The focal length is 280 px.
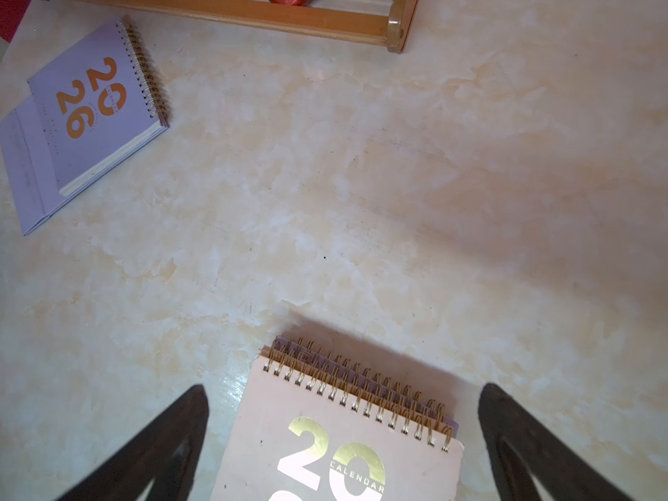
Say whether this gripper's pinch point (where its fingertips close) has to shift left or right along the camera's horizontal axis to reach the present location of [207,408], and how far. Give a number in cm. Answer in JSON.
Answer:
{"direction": "left", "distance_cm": 4.7}

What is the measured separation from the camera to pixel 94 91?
1.022 ft

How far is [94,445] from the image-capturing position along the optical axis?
0.276 meters

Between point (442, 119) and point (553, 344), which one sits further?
point (442, 119)

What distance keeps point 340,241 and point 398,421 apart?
132mm

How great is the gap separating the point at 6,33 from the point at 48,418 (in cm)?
48.4

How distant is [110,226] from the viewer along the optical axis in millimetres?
303

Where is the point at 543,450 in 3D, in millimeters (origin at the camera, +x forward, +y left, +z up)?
(71, -53, -47)

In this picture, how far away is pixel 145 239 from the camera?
0.954 ft

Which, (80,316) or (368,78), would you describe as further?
(80,316)

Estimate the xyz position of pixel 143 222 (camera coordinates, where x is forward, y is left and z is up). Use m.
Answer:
(0.294, 0.197, 0.028)

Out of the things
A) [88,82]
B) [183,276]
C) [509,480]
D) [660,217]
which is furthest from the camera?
[88,82]

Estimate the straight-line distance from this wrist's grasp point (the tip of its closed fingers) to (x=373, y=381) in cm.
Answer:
13.4

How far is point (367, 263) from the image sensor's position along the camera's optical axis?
238 millimetres

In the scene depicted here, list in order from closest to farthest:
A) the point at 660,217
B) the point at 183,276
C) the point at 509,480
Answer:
the point at 509,480
the point at 660,217
the point at 183,276

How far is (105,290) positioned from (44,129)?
0.194 m

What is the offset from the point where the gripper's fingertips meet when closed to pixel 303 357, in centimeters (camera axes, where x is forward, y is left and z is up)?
(12.9, 2.6, -3.1)

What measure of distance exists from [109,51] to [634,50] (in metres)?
0.503

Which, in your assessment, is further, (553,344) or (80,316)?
(80,316)

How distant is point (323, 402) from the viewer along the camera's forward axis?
19.7cm

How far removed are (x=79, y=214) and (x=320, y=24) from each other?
318 mm

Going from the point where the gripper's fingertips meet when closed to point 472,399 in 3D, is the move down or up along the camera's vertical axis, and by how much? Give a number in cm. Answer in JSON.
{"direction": "down", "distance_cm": 5.5}

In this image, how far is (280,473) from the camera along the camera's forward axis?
0.645 feet

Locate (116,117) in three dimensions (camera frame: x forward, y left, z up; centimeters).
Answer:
(30.1, 23.3, 13.3)

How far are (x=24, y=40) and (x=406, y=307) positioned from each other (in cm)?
57.7

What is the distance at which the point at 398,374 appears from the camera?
222 millimetres

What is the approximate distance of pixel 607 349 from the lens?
0.639 feet
